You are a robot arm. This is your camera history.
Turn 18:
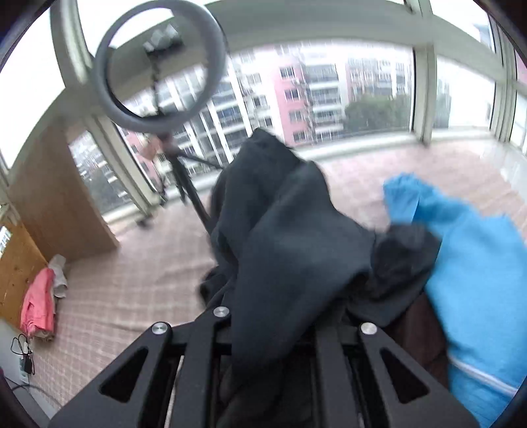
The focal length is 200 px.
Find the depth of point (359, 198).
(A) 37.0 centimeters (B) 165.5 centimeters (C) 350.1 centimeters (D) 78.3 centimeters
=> (A) 37.0 centimeters
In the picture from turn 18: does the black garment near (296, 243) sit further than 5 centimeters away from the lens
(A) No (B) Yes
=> (B) Yes
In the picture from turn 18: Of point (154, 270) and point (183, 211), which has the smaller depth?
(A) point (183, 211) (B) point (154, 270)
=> (B) point (154, 270)
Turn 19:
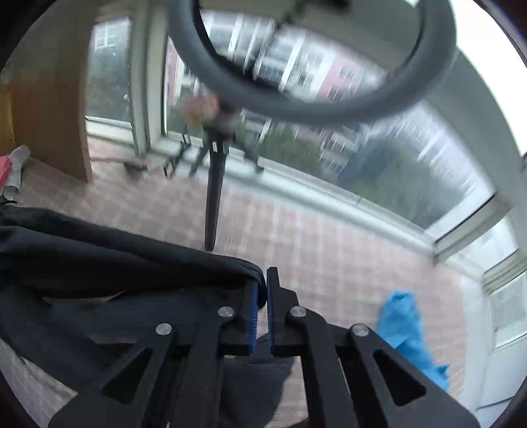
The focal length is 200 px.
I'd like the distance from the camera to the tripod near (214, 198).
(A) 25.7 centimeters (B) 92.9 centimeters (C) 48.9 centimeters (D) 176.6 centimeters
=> (A) 25.7 centimeters
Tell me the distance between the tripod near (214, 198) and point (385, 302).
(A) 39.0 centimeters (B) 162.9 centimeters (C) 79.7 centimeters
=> (A) 39.0 centimeters
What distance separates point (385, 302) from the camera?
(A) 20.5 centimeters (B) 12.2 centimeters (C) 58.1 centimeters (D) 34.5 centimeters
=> (D) 34.5 centimeters
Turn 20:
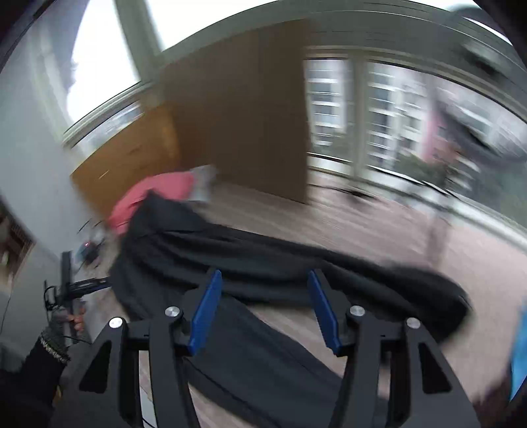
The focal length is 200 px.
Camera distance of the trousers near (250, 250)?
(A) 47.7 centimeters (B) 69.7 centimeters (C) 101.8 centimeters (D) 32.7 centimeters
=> (A) 47.7 centimeters
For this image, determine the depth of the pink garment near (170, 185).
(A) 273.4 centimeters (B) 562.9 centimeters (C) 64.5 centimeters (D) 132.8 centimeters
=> (C) 64.5 centimeters
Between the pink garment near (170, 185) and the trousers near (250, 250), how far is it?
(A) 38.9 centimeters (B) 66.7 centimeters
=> (A) 38.9 centimeters
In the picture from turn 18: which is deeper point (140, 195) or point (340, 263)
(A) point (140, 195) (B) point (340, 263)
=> (A) point (140, 195)
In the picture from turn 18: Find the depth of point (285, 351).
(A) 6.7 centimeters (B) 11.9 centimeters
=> (A) 6.7 centimeters
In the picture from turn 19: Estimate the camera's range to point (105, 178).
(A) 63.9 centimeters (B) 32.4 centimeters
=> (B) 32.4 centimeters
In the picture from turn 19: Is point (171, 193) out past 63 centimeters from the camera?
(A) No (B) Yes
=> (A) No
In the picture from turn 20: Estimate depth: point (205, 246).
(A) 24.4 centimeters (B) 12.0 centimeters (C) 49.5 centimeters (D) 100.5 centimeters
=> (C) 49.5 centimeters
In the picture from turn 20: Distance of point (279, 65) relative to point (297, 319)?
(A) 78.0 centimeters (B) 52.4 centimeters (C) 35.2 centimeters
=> (B) 52.4 centimeters
